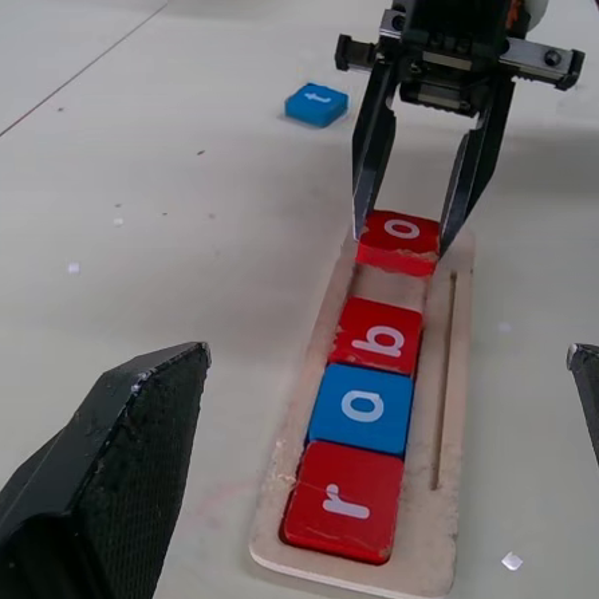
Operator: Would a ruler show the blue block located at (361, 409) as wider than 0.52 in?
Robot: Yes
